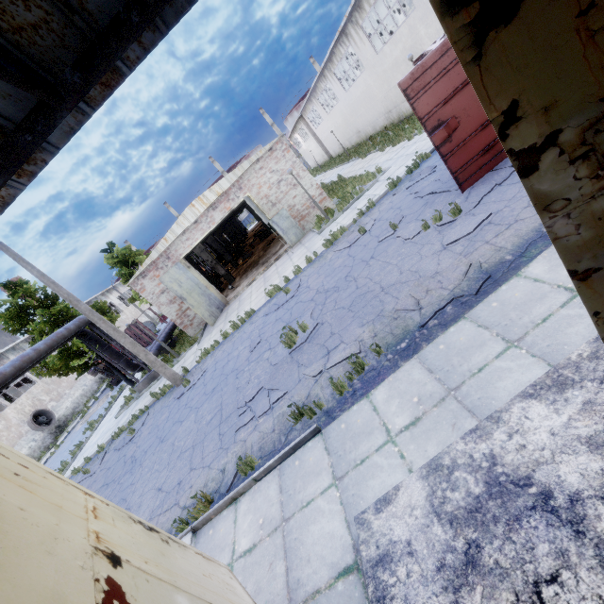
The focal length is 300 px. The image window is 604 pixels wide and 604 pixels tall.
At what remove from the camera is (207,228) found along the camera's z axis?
18.0m

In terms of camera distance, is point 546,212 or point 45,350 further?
point 45,350

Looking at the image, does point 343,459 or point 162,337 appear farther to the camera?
point 162,337

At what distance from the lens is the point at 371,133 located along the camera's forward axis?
30.7 m

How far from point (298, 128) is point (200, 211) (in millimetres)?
41644

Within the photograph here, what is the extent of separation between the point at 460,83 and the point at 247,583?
10.2 meters

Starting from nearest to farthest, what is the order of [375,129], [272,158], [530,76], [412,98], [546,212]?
[530,76]
[546,212]
[412,98]
[272,158]
[375,129]

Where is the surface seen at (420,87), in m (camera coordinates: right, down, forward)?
(2.70, -4.89, 6.88)

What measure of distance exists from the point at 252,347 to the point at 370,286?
15.7 feet

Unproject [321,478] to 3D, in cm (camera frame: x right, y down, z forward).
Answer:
(28, 258, 443)

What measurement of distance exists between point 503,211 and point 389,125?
2523 centimetres

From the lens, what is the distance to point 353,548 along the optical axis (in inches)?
134

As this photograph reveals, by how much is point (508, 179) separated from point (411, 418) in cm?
609

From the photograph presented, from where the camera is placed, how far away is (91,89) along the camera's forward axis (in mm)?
1656

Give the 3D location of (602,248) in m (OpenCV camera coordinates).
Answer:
(2.16, -0.38, 2.17)

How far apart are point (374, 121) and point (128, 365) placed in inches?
1138

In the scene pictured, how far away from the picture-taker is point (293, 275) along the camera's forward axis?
13.7 meters

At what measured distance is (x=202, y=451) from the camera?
7.55 metres

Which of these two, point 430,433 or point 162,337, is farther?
point 162,337

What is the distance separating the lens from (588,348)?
3.22 m

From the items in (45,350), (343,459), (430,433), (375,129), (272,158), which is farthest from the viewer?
(375,129)

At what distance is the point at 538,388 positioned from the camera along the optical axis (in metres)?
3.27

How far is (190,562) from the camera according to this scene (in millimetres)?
3164
